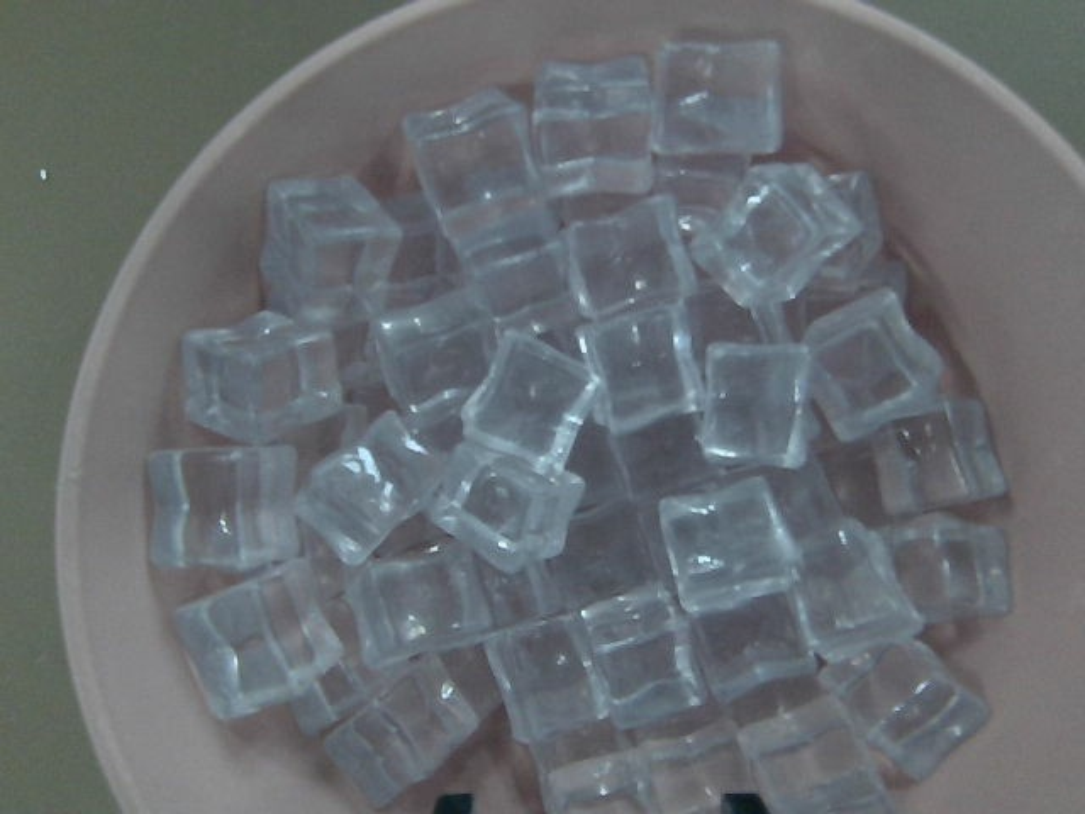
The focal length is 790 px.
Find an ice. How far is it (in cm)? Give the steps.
Pixel: (261, 377)
Edge pixels: (187, 390), (336, 366)
Apparent size = √((336 - 187)² + (390 - 366)²) = 151 px
Physical size ≈ 2.9 cm
Depth = focal length × physical size / apparent size = 790 × 2.9 / 151 = 15.2 cm
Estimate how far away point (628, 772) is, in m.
0.18
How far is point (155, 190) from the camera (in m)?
0.24
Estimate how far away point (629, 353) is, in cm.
16.7
